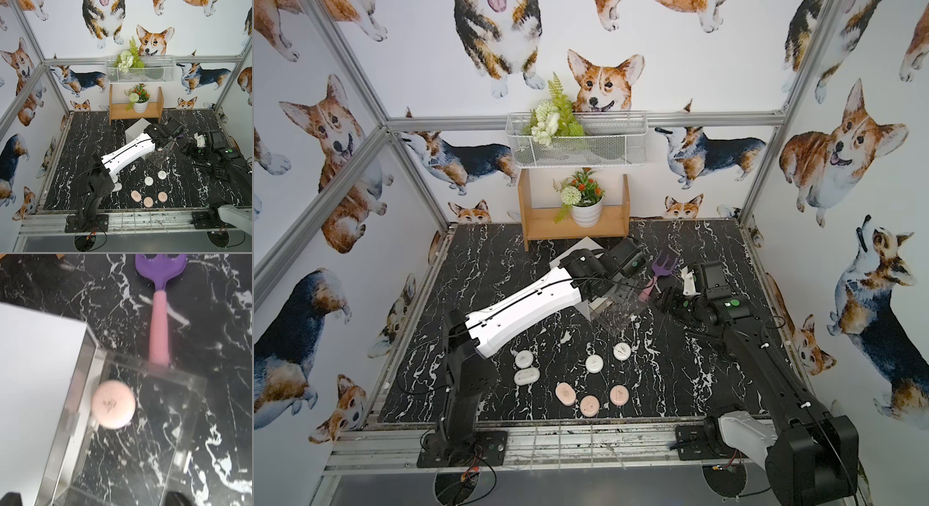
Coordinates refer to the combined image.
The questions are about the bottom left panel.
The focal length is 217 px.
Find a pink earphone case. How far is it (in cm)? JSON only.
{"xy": [113, 404], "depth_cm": 23.5}
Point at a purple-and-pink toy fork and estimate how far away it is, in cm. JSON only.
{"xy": [158, 275], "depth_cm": 30.7}
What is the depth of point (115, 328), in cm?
32.1
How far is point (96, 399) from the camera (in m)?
0.245
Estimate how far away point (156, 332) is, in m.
0.290
